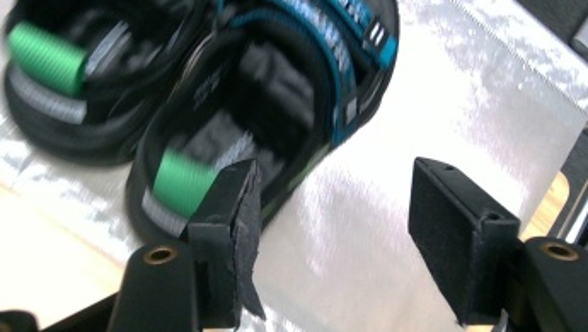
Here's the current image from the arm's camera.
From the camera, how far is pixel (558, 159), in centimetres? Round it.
24 centimetres
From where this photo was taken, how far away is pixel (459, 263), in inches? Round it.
3 inches
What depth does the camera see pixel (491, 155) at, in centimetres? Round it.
23 centimetres
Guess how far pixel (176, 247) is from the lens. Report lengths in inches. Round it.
3 inches
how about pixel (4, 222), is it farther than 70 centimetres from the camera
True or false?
false
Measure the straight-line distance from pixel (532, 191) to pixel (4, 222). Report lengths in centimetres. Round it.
44 centimetres
